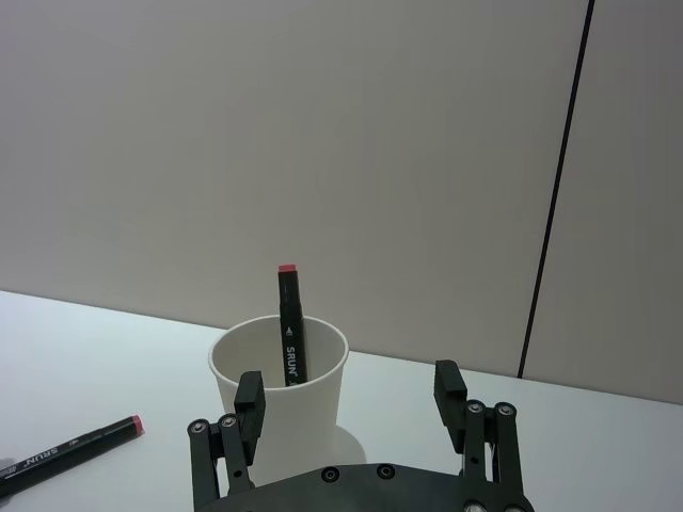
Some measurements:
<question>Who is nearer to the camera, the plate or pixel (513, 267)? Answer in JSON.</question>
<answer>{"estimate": null}</answer>
<question>cup visible? Answer in JSON.</question>
<answer>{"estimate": true}</answer>
<question>Does the camera see pixel (63, 47) from a shorter distance than pixel (662, 88)? Answer in JSON.</question>
<answer>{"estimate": false}</answer>
